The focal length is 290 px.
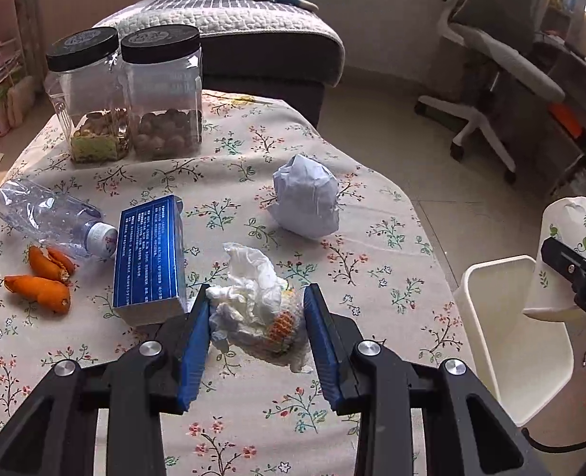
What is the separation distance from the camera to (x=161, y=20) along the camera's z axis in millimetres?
431

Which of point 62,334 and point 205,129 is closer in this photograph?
point 62,334

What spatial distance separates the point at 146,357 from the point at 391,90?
4.978 feet

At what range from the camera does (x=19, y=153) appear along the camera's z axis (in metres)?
0.63

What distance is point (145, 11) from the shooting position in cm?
44.2

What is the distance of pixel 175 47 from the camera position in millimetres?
233

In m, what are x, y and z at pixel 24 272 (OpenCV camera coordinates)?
(-0.278, 0.042, 0.211)

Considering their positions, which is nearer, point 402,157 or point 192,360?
point 192,360

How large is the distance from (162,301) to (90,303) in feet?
0.34

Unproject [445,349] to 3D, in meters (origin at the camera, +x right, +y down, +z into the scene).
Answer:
(0.159, 0.115, 0.257)

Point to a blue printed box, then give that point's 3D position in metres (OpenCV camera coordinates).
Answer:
[149, 259], at (-0.107, 0.017, 0.203)

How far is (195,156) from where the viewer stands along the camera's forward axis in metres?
0.35

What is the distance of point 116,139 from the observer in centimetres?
30.9

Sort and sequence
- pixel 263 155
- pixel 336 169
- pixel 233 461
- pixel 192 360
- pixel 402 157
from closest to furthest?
1. pixel 192 360
2. pixel 233 461
3. pixel 263 155
4. pixel 336 169
5. pixel 402 157

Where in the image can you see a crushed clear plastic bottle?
(42, 211)

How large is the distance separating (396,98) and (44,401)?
149.2 cm

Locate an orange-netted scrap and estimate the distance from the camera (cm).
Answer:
(257, 316), 10.5 cm

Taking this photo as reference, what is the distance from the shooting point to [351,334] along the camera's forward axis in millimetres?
89

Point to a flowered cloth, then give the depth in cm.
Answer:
[276,440], 18.7 cm

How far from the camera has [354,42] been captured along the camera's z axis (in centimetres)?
106.8
